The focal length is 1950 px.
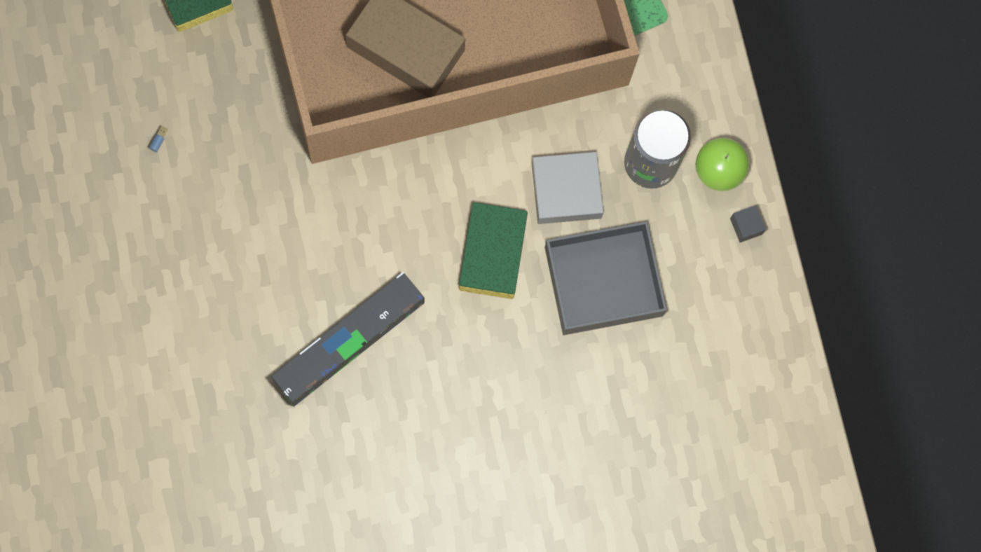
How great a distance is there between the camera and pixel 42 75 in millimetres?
2369

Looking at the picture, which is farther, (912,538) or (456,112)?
(912,538)

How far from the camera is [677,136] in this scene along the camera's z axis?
2.254 m

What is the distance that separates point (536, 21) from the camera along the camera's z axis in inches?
94.62

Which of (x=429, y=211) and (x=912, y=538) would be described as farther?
(x=912, y=538)

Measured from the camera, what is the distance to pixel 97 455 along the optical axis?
7.458 feet

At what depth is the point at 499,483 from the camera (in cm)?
228.4

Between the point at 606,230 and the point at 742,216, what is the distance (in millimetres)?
167

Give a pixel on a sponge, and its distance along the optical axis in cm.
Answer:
(493, 250), 230.8 cm

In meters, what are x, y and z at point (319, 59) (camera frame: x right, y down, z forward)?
(-0.209, -0.264, 2.383)

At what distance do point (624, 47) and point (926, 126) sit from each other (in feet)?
3.069

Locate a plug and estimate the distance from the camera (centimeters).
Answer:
(158, 139), 234.5 centimeters

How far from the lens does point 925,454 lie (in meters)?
2.966

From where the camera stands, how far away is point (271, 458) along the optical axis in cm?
228.0

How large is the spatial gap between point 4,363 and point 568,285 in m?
0.673

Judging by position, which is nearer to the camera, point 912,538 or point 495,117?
point 495,117

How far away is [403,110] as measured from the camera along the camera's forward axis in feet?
7.385

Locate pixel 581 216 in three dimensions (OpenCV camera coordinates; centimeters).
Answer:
(10.9, -7.2, 233.2)

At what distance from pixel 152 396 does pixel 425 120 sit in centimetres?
45.7
